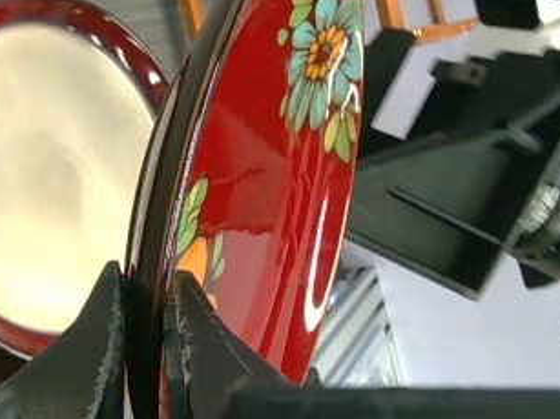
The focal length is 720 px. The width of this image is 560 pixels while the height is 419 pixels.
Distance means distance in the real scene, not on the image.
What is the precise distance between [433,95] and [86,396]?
30.9 cm

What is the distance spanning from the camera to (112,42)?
16.26 inches

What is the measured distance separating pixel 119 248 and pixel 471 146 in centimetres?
22.8

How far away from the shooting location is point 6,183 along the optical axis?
13.87 inches

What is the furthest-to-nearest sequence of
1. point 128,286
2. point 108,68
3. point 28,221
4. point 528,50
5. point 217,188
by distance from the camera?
point 108,68, point 28,221, point 528,50, point 217,188, point 128,286

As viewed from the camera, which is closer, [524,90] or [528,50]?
[524,90]

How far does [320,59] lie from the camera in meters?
0.220

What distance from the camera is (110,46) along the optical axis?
0.413 metres

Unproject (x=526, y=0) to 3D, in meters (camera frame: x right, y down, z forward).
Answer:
(0.106, -0.092, 0.331)

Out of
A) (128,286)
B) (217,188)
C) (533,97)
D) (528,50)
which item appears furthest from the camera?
(528,50)

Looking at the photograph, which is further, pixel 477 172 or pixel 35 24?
pixel 35 24

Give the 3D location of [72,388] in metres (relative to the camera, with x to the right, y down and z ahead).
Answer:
(-0.023, 0.020, 0.079)

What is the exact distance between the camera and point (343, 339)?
29.74 inches

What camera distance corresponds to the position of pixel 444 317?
842mm

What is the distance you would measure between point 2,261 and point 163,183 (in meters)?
0.261

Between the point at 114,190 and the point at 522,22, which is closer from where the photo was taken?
the point at 522,22

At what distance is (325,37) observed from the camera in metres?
0.217

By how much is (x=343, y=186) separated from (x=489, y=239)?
0.066 m

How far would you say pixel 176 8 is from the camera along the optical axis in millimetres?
554

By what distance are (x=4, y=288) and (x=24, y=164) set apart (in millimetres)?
67

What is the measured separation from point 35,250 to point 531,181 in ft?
0.781

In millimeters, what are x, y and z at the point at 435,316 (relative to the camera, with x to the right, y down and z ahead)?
(171, 120, 848)

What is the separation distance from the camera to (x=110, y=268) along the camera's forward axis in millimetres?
133
